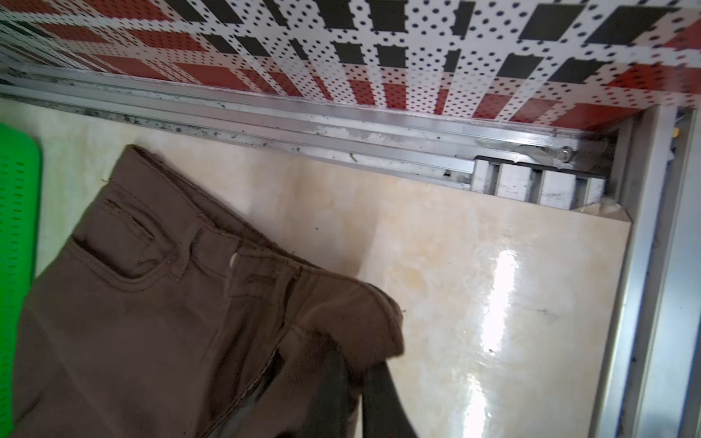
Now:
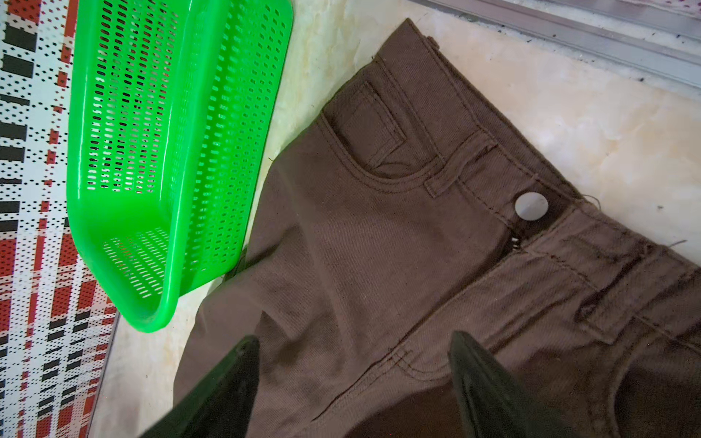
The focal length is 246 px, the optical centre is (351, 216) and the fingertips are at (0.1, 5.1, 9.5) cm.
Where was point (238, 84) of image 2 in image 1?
out of view
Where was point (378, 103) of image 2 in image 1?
[121, 214]
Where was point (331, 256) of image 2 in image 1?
[97, 377]
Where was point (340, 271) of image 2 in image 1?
[112, 390]
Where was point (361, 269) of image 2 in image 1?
[131, 378]
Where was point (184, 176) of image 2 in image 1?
out of view
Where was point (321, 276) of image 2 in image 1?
[96, 407]
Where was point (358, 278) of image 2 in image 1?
[131, 391]
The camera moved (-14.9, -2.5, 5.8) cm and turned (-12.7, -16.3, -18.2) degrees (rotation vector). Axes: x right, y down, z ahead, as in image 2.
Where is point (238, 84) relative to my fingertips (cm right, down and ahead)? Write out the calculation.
Same point in image 1: out of view, so can't triangulate
Depth by eye: about 21.7 cm
Right of the camera: about -10.0 cm
Down from the camera: about -10.9 cm
Offset = (right, down, depth) - fingertips = (-10.0, -10.9, 21.7) - (0.1, 5.1, 9.5) = (-10.1, -16.0, 12.2) cm
Is that point where the fingertips would close? no
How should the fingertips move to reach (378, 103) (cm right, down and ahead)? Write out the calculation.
Same point in image 1: (121, 214)
Lens distortion: small
With the camera's turn undone = (121, 214) rotated by (12.7, 16.3, 18.2) degrees = (236, 112)
Disparity in x = 236 - 378 = -142 px
Pixels from centre = 236 - 351 = -115 px
Depth = (focal length * move right - pixels from centre * move ahead) / disparity = (246 * (-14.9) - (-115) * 5.8) / (-142) = (-3665.4 - (-667)) / (-142) = -2998.4 / (-142) = 21.1 cm
Right of the camera: about 2.3 cm
Down from the camera: about -9.0 cm
Offset = (right, down, depth) - fingertips = (2.3, -9.0, 21.1) - (0.1, 5.1, 9.5) = (2.2, -14.1, 11.6) cm
Is that point where the fingertips would close? no
